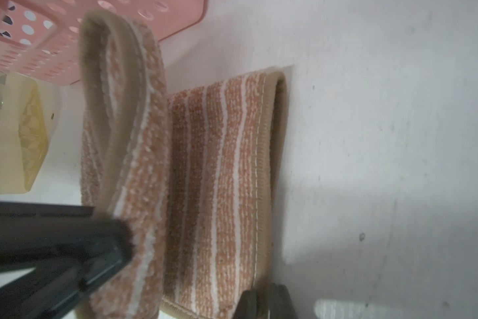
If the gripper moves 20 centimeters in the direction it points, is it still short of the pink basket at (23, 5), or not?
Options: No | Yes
No
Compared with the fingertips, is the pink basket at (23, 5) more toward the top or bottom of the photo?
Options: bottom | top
top
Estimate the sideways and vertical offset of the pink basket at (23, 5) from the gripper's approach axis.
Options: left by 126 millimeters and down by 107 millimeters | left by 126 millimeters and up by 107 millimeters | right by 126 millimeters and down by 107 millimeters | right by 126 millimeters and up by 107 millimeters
left by 126 millimeters and up by 107 millimeters
